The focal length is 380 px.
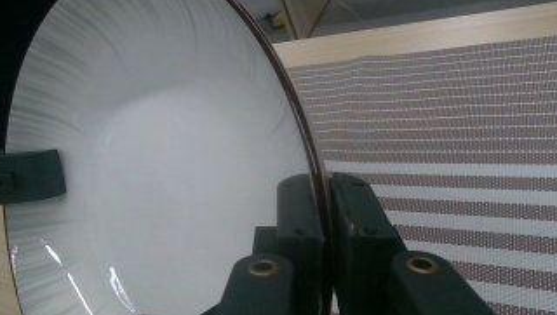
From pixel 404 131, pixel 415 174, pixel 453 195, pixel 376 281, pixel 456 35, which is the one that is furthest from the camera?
pixel 456 35

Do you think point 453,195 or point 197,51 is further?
point 453,195

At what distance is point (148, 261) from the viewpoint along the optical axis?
180mm

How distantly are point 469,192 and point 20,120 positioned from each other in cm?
26.8

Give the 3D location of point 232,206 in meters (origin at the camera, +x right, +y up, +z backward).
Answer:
(-0.019, -0.020, -0.154)

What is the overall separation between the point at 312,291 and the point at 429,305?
0.080ft

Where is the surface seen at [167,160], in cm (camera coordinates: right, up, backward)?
(-5.0, -0.2, -17.3)

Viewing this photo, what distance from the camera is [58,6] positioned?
0.159m

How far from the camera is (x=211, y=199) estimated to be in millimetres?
162

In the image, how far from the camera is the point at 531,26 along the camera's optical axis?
35.5cm

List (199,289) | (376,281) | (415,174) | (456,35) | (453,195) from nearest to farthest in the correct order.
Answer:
1. (376,281)
2. (199,289)
3. (453,195)
4. (415,174)
5. (456,35)

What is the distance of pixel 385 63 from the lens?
39.8 centimetres

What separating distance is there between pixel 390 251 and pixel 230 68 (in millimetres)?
89

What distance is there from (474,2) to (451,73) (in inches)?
64.43

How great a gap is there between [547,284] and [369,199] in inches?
6.99

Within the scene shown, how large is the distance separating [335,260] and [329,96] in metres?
0.321

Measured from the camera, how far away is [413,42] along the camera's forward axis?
0.407 meters

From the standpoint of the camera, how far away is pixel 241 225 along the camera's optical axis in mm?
150

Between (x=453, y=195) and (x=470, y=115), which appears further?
(x=470, y=115)

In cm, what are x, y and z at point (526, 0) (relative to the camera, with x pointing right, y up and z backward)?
(102.7, 64.8, -157.2)

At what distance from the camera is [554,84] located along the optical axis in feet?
0.972

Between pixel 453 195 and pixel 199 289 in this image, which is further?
pixel 453 195

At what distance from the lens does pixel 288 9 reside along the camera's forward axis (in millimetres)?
1792
